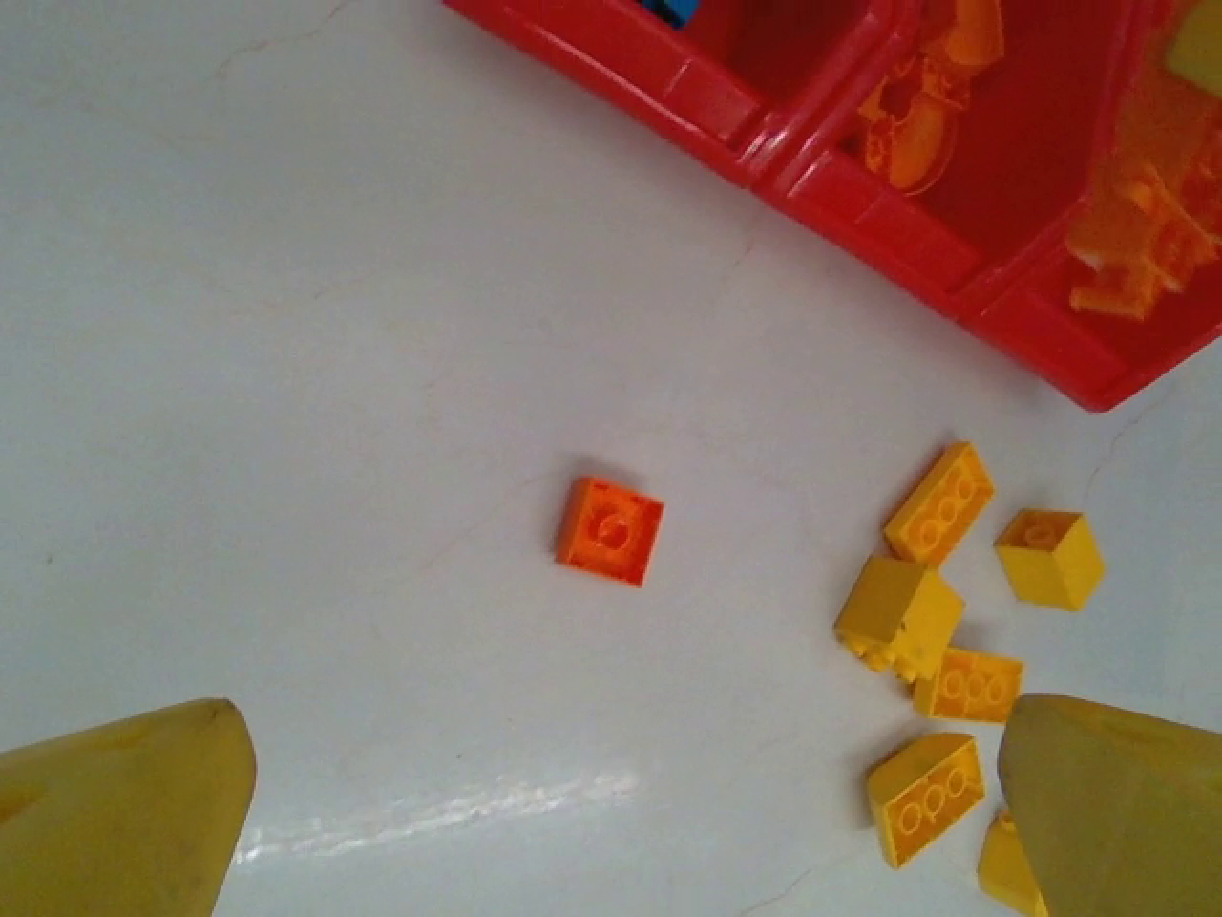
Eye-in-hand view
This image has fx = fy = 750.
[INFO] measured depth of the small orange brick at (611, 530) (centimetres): 26.4
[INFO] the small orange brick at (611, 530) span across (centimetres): 3.4
